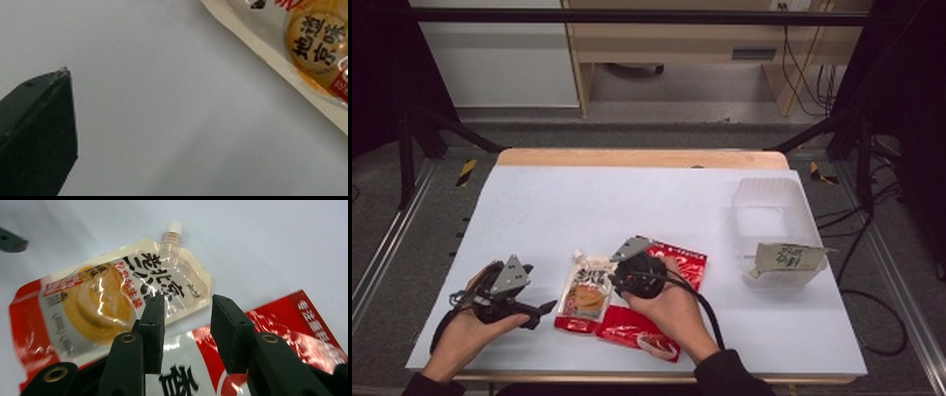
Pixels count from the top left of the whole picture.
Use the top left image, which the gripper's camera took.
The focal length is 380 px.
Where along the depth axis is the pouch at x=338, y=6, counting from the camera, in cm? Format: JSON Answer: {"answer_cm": 14.0}
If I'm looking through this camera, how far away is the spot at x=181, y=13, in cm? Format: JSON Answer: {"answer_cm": 17.4}
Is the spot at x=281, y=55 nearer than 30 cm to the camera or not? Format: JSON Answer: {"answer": true}
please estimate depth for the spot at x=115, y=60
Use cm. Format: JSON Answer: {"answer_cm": 17.0}
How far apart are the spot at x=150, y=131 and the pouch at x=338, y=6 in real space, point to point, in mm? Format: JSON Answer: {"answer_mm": 86}
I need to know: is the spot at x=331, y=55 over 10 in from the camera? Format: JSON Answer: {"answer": false}
